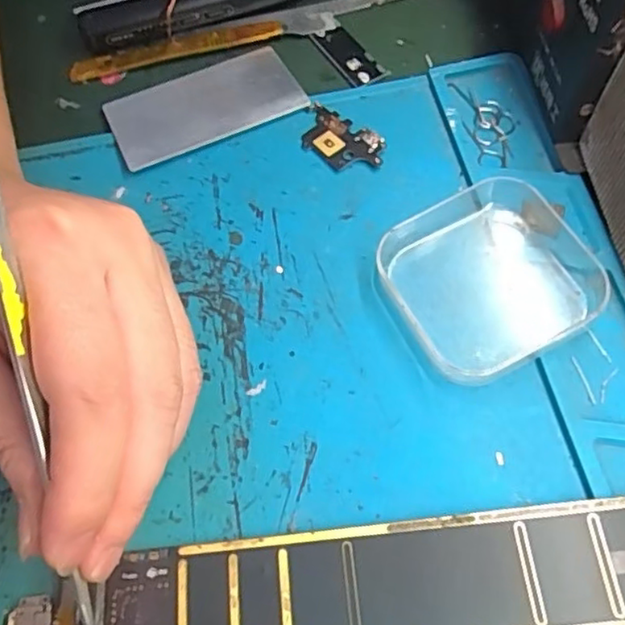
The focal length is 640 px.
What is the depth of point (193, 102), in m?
0.273
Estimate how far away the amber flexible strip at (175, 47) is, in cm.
29.1
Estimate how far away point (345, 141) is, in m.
0.260
